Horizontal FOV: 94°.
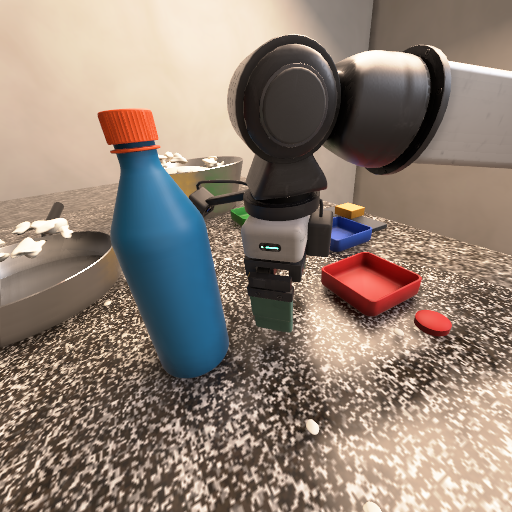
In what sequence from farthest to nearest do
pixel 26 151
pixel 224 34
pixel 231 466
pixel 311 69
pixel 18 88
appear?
1. pixel 224 34
2. pixel 26 151
3. pixel 18 88
4. pixel 231 466
5. pixel 311 69

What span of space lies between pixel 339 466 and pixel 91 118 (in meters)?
1.710

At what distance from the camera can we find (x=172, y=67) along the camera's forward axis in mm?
1350

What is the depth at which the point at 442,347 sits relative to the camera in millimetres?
232

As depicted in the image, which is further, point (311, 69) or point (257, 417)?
point (257, 417)

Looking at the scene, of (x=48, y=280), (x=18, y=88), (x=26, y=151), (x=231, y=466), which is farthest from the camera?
(x=26, y=151)

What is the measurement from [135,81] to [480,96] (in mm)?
1631

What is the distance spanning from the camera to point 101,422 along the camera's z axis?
0.652ft

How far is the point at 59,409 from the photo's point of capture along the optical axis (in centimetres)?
21.2

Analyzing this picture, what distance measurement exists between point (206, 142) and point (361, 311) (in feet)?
5.270

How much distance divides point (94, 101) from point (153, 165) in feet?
5.084

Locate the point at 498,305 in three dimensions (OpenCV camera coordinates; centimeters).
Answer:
(28.0, 5.7, 27.4)

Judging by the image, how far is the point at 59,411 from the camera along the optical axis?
210mm

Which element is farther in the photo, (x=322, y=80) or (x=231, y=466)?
(x=231, y=466)

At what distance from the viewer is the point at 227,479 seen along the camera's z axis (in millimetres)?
159

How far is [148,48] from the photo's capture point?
127.4 centimetres

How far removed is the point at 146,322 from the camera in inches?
7.84

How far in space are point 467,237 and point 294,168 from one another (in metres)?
2.028

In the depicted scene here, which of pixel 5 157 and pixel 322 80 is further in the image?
pixel 5 157

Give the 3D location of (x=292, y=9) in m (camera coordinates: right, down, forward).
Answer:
(0.231, -1.563, 1.506)

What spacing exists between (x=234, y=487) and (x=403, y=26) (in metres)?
2.462

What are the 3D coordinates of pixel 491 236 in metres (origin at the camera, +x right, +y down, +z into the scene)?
(1.496, -0.124, 1.509)

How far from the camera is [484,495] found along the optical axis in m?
0.142
